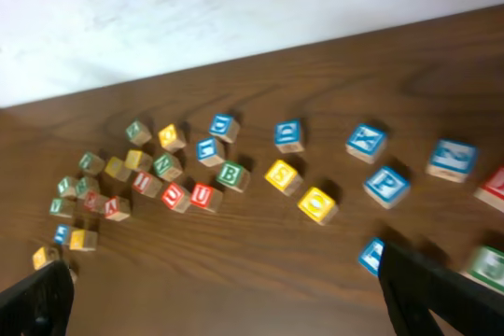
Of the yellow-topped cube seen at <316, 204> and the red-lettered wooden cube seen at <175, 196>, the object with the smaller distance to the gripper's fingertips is the yellow-topped cube.
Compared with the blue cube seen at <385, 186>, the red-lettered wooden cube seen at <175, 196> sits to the left in the photo.
